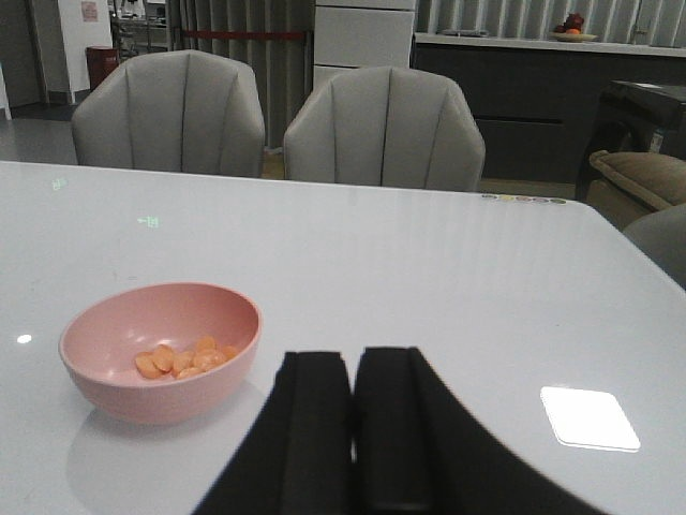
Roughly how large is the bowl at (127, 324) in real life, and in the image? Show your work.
True size ≈ 12.7 cm
Opposite edges: (59, 352), (255, 352)
Size in pixels = 255 - 59 = 196 px
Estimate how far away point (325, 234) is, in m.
0.704
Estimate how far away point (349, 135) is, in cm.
130.7
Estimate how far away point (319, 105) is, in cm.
127.0
